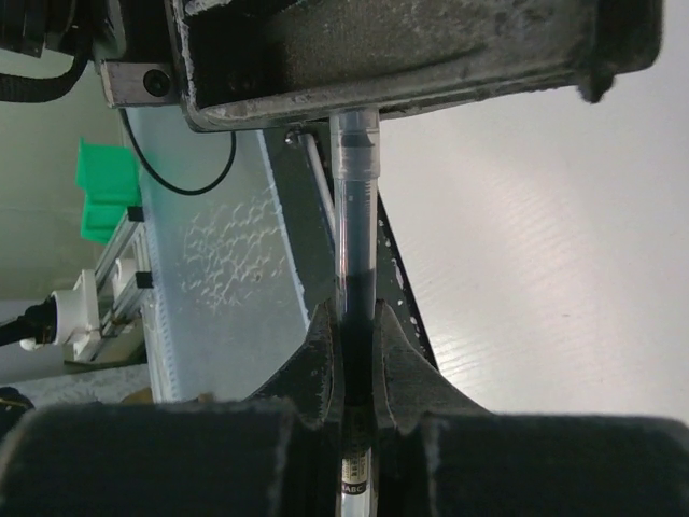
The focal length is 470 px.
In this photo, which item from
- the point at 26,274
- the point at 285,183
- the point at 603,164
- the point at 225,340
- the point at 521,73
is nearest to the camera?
the point at 521,73

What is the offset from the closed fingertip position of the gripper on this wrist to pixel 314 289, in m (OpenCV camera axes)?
(-0.032, 0.011, 0.273)

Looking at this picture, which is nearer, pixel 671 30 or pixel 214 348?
pixel 671 30

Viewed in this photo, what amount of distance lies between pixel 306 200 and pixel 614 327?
0.28 meters

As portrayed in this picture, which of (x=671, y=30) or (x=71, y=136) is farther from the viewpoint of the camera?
(x=71, y=136)

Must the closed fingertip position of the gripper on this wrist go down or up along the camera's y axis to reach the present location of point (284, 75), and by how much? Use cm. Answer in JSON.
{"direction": "up", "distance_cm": 5.4}

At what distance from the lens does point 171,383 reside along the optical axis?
68.9 centimetres

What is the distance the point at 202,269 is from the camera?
61.3 centimetres

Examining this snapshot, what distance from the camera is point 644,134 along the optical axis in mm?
222

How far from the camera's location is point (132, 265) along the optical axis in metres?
0.83

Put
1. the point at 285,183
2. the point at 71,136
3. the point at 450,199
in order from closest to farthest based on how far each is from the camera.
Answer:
the point at 450,199, the point at 285,183, the point at 71,136

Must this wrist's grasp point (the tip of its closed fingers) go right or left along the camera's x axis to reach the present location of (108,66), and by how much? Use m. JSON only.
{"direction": "left", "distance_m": 0.086}

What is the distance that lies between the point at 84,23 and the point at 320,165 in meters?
0.26

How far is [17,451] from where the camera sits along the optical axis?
3.4 centimetres

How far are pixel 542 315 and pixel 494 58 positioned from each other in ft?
0.72

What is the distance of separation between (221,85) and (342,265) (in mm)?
48

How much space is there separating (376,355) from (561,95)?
8.86 inches

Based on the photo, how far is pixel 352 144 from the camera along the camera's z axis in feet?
0.34

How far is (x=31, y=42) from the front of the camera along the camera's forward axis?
0.558 ft

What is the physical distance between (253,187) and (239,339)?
0.17 metres

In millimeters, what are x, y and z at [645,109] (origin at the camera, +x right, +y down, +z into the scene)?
(149, -74, 222)

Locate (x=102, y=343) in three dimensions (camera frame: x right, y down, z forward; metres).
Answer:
(-0.483, 0.169, 0.948)

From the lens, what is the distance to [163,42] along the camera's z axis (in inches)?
6.55

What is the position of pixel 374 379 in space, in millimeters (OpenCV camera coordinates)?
(6, 22, 86)

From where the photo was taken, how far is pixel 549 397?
0.26 m

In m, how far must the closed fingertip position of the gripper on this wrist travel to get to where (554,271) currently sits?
0.15

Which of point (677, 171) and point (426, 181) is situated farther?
point (426, 181)
